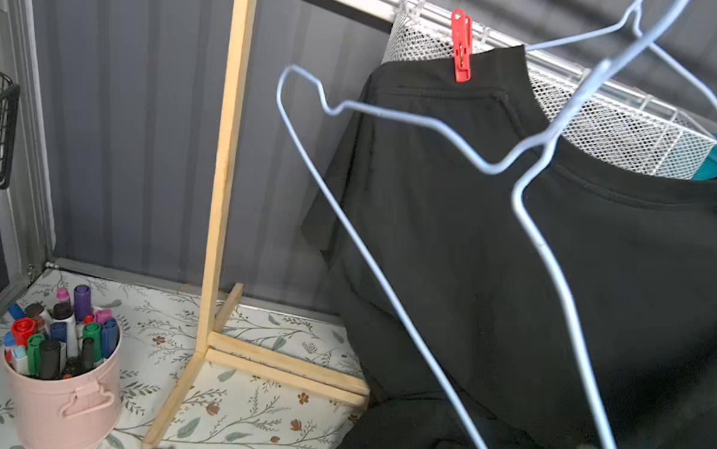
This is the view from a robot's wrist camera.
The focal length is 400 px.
[request] depth of the surface at (537, 31)
Measure in centimetres. Leave out the unit.
[reply] 50.3
[request] Could you work out the distance between the surface at (471, 332) and the surface at (266, 87) (centimetres)? Leave out the unit.
[reply] 37.6
[request] Given the surface at (196, 42) and the surface at (471, 332), return the one farther from the camera.
[reply] surface at (196, 42)
